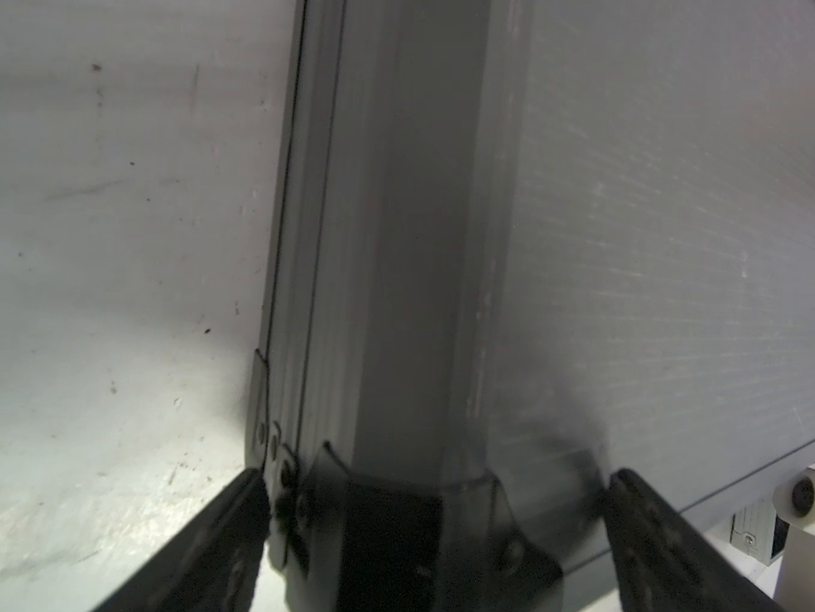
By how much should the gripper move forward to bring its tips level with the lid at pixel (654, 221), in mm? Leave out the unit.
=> 34
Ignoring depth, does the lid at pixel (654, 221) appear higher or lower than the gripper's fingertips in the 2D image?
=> Higher
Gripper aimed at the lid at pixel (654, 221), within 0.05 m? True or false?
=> False
